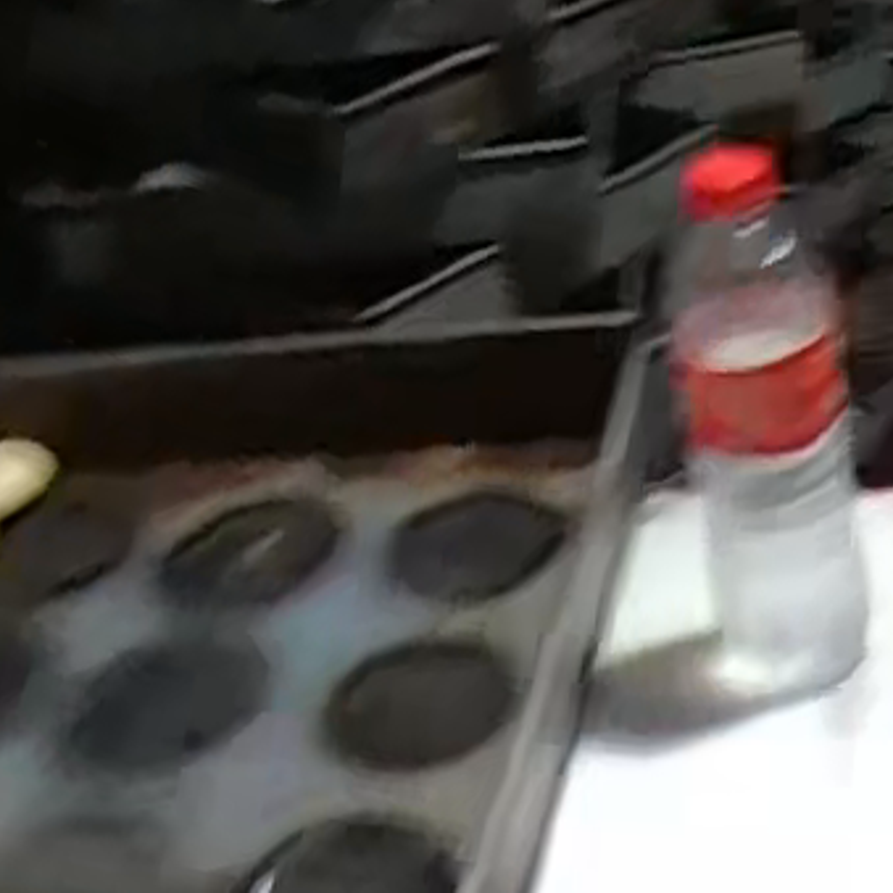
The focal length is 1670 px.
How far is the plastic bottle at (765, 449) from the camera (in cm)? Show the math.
Endpoints: (734, 141), (786, 692)
Physical span ≈ 22.0 cm
Apparent span = √((786 − 734)² + (692 − 141)²) = 553 px
Distance = focal length × physical span ÷ apparent span = 1670 × 22.0 ÷ 553 = 66.4 cm
